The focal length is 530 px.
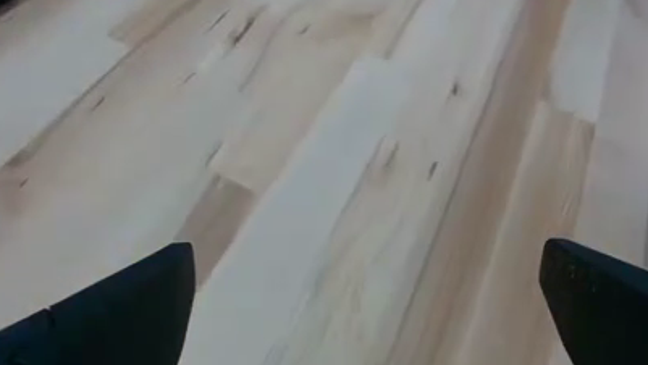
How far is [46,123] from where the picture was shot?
0.304 metres

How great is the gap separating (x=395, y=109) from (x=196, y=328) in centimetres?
19.3

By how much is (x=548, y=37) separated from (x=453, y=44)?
0.089m

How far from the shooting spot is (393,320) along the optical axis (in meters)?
0.271

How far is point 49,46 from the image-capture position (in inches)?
13.30

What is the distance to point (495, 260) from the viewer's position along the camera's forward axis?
0.989 ft

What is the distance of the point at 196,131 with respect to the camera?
0.319 meters

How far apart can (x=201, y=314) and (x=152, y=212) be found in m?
0.064

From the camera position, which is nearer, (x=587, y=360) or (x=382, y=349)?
(x=587, y=360)

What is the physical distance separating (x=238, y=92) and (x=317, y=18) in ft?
0.326

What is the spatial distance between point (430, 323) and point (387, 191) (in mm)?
82

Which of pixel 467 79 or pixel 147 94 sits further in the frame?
pixel 467 79

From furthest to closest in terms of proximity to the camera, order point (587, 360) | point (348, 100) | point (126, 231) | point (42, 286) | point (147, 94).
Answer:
point (348, 100), point (147, 94), point (126, 231), point (42, 286), point (587, 360)

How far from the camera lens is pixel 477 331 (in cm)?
27.5

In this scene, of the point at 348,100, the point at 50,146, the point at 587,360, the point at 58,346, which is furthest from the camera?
the point at 348,100

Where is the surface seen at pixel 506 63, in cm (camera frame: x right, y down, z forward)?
(14.0, -9.1, 40.0)

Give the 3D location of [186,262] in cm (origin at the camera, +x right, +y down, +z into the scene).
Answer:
(-2.6, 1.5, 10.0)

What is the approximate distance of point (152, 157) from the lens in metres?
0.303

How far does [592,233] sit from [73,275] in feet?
0.974

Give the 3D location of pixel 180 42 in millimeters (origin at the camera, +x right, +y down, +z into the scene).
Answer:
(-99, -96, 358)

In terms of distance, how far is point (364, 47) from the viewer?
1.262 feet

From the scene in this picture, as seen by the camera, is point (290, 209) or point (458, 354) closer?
point (458, 354)

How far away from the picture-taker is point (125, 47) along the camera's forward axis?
34.8 centimetres
